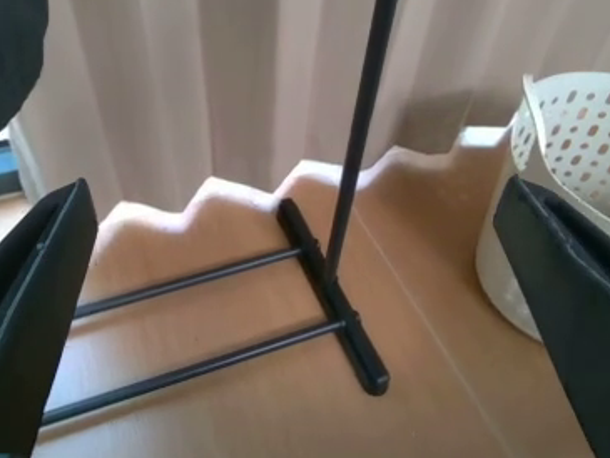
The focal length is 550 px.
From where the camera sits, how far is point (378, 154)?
115.5 cm

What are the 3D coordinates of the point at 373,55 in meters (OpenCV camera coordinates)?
(0.073, -0.191, 0.607)

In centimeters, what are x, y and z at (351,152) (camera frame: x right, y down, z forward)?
(5.8, -10.0, 71.8)

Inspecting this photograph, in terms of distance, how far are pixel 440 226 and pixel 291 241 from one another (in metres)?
0.304

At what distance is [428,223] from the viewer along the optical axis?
111.9 cm

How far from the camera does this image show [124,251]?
3.253ft

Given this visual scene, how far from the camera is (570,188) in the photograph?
42.80 inches

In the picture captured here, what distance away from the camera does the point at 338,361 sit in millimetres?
895

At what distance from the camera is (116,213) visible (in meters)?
1.034

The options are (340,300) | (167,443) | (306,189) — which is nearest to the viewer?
(167,443)

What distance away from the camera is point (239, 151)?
102.6 centimetres

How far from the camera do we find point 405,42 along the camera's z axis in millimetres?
969

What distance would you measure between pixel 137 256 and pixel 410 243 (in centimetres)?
51.8

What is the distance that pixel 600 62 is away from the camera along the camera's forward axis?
1260 mm

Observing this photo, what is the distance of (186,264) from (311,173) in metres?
0.343

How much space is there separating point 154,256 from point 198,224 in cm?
11.0

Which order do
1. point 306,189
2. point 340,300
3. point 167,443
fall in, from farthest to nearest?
1. point 306,189
2. point 340,300
3. point 167,443

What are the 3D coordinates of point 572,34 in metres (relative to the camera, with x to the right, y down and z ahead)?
(0.540, -0.398, 1.151)

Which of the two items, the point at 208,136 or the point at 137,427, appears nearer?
the point at 137,427

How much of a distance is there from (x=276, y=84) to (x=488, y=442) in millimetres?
647

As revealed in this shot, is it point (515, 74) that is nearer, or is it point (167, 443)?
point (167, 443)

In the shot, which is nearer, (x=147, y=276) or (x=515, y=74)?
(x=147, y=276)

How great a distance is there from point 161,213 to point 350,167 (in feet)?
1.546
